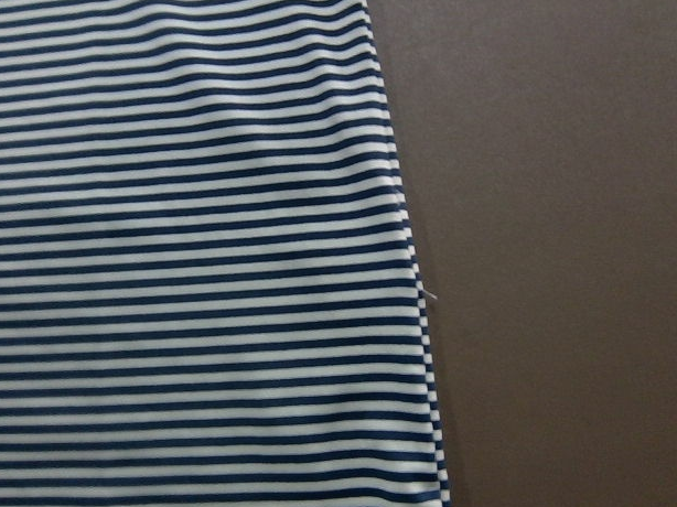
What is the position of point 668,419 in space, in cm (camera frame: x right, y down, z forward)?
(11.4, 5.7, 17.5)

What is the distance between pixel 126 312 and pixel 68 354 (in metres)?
0.027

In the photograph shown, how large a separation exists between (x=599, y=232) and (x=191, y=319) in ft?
0.501

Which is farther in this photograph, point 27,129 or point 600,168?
point 27,129

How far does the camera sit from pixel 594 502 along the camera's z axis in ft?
0.569

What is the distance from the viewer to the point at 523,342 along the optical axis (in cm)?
18.1

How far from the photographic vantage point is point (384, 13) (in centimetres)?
19.8

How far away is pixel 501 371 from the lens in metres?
0.181

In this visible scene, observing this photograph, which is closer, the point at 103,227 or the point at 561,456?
the point at 561,456

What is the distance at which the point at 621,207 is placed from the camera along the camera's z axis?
7.24 inches

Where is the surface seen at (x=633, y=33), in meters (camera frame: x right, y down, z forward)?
(0.112, -0.083, 0.191)

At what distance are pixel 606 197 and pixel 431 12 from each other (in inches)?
3.80

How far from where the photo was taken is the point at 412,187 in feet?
0.623

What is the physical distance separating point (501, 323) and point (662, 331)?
0.056 metres

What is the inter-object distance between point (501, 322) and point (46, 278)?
0.566ft

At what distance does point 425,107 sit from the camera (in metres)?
0.193

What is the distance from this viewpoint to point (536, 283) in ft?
0.601

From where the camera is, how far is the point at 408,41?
0.196m

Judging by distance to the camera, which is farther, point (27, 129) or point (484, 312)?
point (27, 129)

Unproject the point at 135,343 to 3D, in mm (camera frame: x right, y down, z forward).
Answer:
(-76, 34, 191)
